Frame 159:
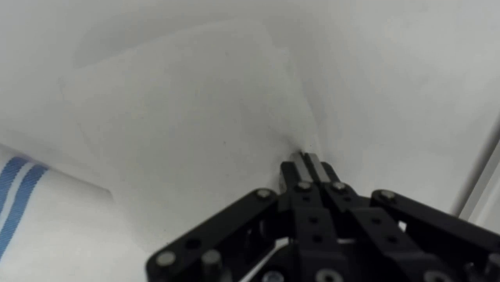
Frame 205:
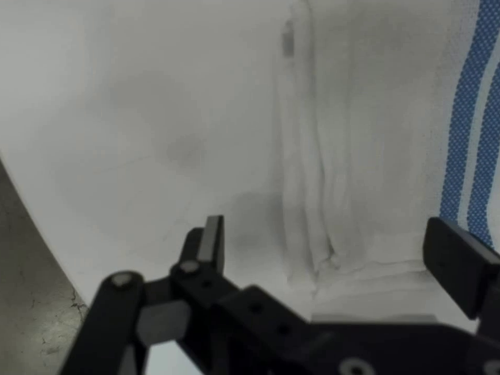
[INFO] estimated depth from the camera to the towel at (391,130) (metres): 0.174
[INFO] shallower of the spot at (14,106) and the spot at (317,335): spot at (317,335)
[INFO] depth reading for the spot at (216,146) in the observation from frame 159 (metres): 0.231
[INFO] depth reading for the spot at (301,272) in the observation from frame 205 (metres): 0.201
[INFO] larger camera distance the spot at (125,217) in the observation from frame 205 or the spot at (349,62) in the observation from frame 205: spot at (125,217) in the observation from frame 205
